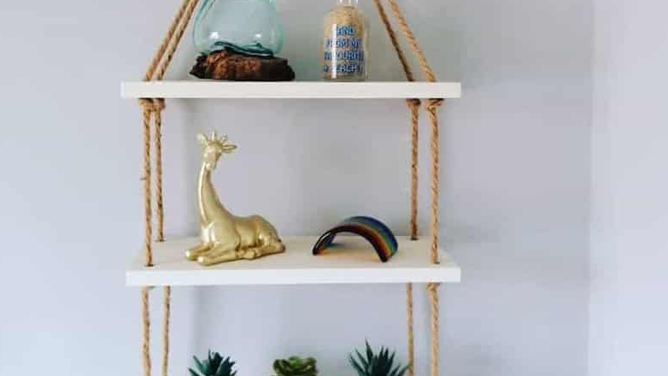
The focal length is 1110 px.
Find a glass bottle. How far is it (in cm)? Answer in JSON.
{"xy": [345, 36], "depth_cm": 134.6}
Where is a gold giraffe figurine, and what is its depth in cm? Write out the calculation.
Pixel: (225, 224)
Opposite edges: (198, 135), (241, 258)
Size in the image = sqrt((241 - 198)^2 + (258 - 135)^2) = 130 px
Physical size: about 15.8 cm
Distance = focal length * physical size / size in the image = 1110 * 15.8 / 130 = 134.9 cm
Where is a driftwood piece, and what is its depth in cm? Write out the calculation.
Pixel: (241, 67)
Opposite edges: (193, 65), (293, 70)
Size in the image = sqrt((293 - 193)^2 + (70 - 65)^2) = 100 px
Physical size: about 11.9 cm
Distance = focal length * physical size / size in the image = 1110 * 11.9 / 100 = 132.1 cm
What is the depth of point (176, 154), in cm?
144.4
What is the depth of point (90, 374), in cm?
145.4
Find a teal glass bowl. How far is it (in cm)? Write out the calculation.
Pixel: (238, 22)
Opposite edges: (193, 20), (283, 26)
Size in the image = sqrt((283 - 193)^2 + (26 - 20)^2) = 90 px
Physical size: about 11.0 cm
Distance = focal length * physical size / size in the image = 1110 * 11.0 / 90 = 135.7 cm
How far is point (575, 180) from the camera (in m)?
1.47
